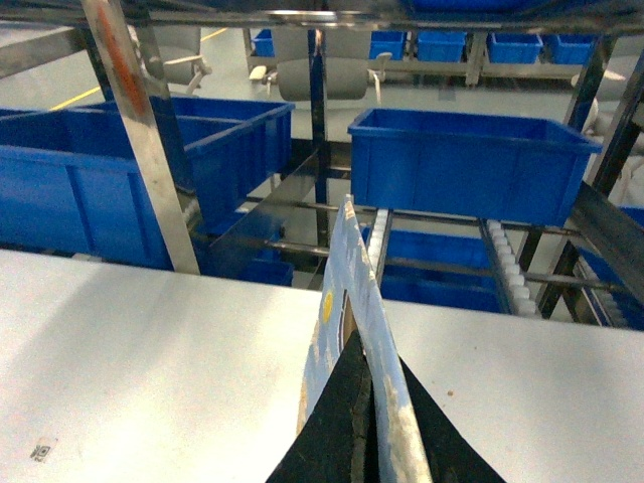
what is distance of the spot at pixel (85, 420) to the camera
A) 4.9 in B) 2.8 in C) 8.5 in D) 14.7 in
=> D
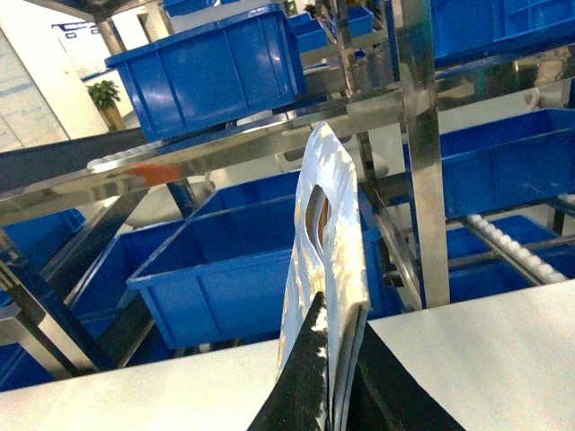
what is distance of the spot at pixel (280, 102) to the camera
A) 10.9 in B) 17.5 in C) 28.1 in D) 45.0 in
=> C
